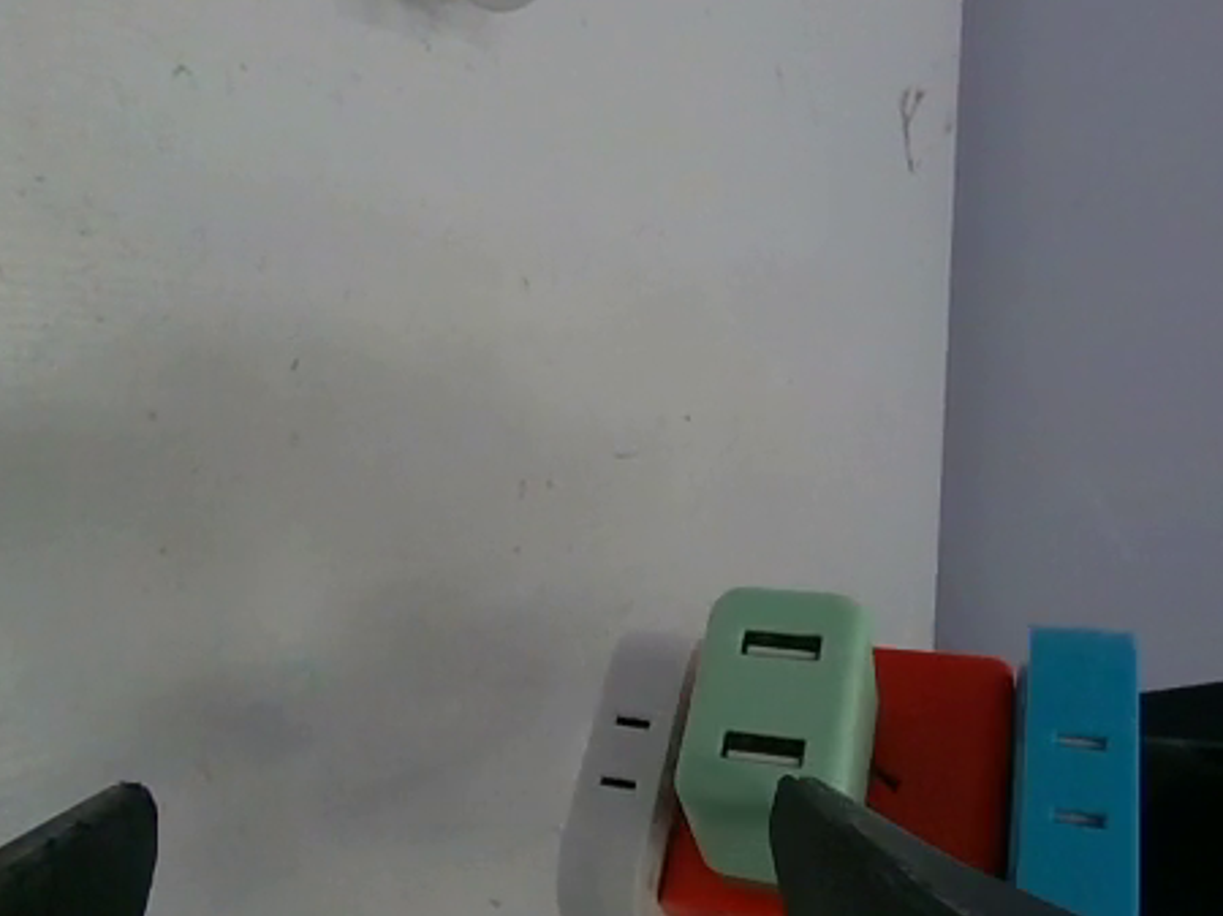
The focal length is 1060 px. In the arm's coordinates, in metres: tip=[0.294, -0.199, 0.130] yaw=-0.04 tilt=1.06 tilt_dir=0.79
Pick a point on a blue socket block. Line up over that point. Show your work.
Blue socket block: at (1077, 789)
Where the gripper would land: (32, 675)
Offset right in the image ≈ 0.067 m
Offset up in the image ≈ -0.003 m
Image right, in the arm's axes = (cos(yaw), sin(yaw)) = (cos(-0.04), sin(-0.04)) = (0.999, -0.040)
Image up, in the arm's axes = (-sin(yaw), cos(yaw)) = (0.040, 0.999)
Move = offset right · image right + offset up · image up = 0.067 · (0.999, -0.040) + (-0.003) · (0.040, 0.999) = (0.067, -0.006) m
Goal = tip + move = (0.294, -0.199) + (0.067, -0.006) = (0.361, -0.205) m
Length of the move = √(0.067² + (-0.006)²) = 0.067 m
Lined up to begin with (within 0.02 m)? 0.067 ≥ 0.02, so no
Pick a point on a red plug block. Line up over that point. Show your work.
Red plug block: at (944, 735)
Where the gripper would land: (32, 675)
Offset right in the image ≈ 0.083 m
Offset up in the image ≈ -0.003 m
Image right, in the arm's axes = (cos(yaw), sin(yaw)) = (cos(-0.04), sin(-0.04)) = (0.999, -0.040)
Image up, in the arm's axes = (-sin(yaw), cos(yaw)) = (0.040, 0.999)
Move = offset right · image right + offset up · image up = 0.083 · (0.999, -0.040) + (-0.003) · (0.040, 0.999) = (0.083, -0.006) m
Goal = tip + move = (0.294, -0.199) + (0.083, -0.006) = (0.377, -0.205) m
Length of the move = √(0.083² + (-0.006)²) = 0.083 m
Lined up to begin with (within 0.02 m)? 0.083 ≥ 0.02, so no
